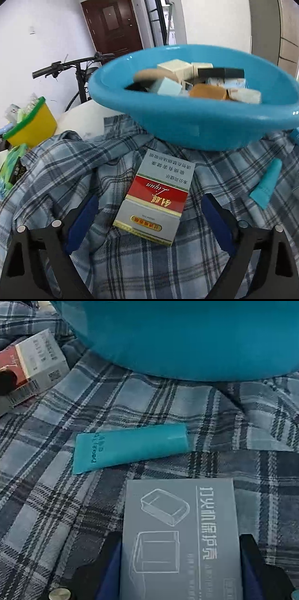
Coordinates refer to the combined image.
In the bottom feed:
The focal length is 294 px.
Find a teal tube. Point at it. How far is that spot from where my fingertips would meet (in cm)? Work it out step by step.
Where the fingertips would meet: pixel (179, 546), depth ~ 12.9 cm
Teal tube: pixel (131, 447), depth ~ 16.3 cm
Ahead = object depth - fingertip depth = 16.3 - 12.9 = 3.4 cm
Right of the fingertips ~ -2.7 cm
Down from the fingertips ~ -4.7 cm
Total distance = sqrt(ahead**2 + right**2 + down**2) = sqrt(3.4**2 + (-2.7)**2 + (-4.7)**2) = 6.4 cm
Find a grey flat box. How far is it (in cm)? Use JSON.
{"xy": [181, 552], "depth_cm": 10.8}
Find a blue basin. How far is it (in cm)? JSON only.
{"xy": [207, 333], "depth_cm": 14.0}
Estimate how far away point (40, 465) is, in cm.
17.7
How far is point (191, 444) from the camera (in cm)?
17.5
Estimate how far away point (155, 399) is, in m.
0.203
